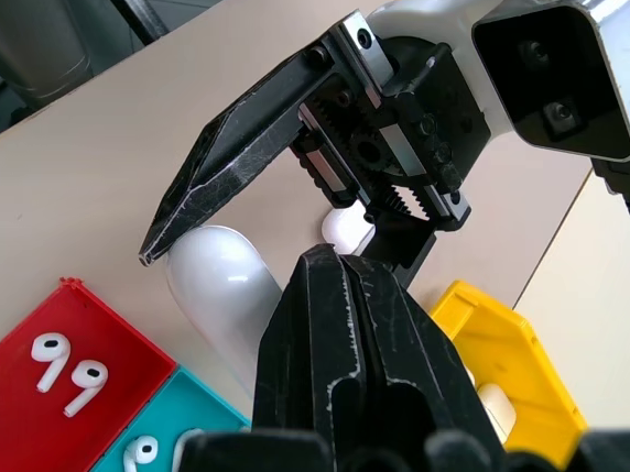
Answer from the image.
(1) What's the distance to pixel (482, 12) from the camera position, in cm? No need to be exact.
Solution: 12 cm
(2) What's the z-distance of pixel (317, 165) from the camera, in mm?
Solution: 162 mm
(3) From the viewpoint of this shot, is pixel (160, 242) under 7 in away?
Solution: yes
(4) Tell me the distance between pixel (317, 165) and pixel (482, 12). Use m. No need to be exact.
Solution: 0.07 m
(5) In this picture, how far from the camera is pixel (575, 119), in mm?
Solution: 111 mm
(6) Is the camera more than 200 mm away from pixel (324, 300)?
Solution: no
